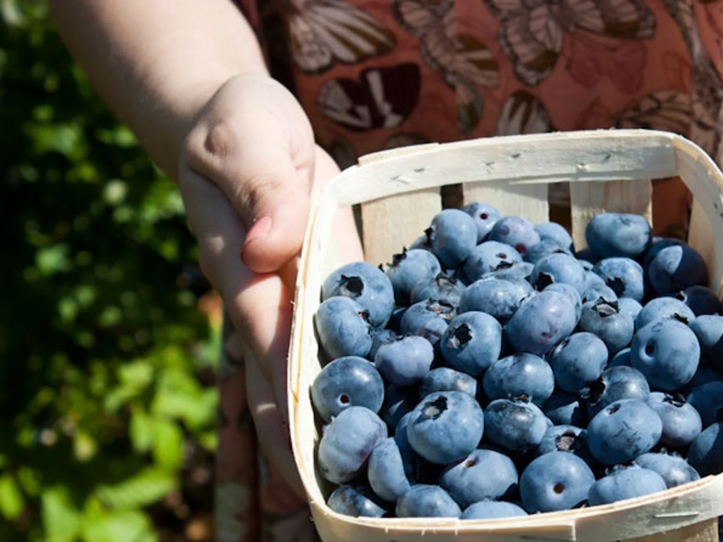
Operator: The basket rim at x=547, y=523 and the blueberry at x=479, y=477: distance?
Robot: Estimated: 0.037 m.
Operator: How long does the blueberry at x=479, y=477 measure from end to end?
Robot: 0.019 m or so.
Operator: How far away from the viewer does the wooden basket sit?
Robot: I'd say 0.381 m.
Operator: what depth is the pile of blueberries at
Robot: 0.433 m or so.
